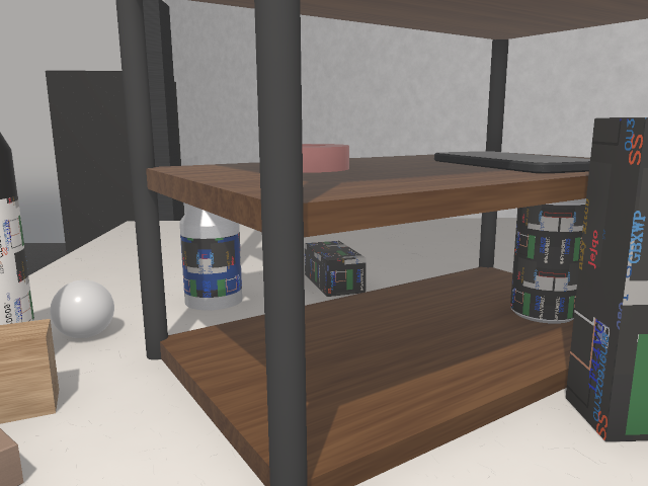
Input: Find how much deeper the bottle at [211, 260] is than the surface at [4, 193] in this image. Answer in centimeters. Use a full sentence.
Output: With the surface at [4, 193] set to zero depth, the bottle at [211, 260] sits at 17.6 cm.
Input: What's the range from the camera to the surface at [549, 210]? Answer in centimeters. Use a full sentence.
Output: The surface at [549, 210] is at a depth of 48.8 cm.
Input: Estimate how far from the lens the ball at [82, 309] is. Answer in centimeters. Use a full sentence.
Output: The range from the camera to the ball at [82, 309] is 50.8 cm.
Input: What's the distance to the surface at [260, 326] from the camera position? Answer in centimeters. Use a full sentence.
Output: Along the camera's viewing axis, the surface at [260, 326] is 51.5 cm out.
Input: How far into the scene is the phone at [515, 163], counting from the camera? Answer in centimeters. Use a full sentence.
Output: From the look of it, the phone at [515, 163] is 41.8 cm from the camera.
Input: Work out how much farther the surface at [426, 405] lies from the camera than the surface at [297, 209] does. Answer in centimeters. Use a full sentence.
Output: Taking the surface at [297, 209] as the reference, the surface at [426, 405] is farther away by 12.1 cm.
Input: Along the viewing direction, how far away is the box at [335, 268]? Answer in centimeters. Use a full sentence.
Output: The box at [335, 268] lies at roughly 64.6 cm from the camera.
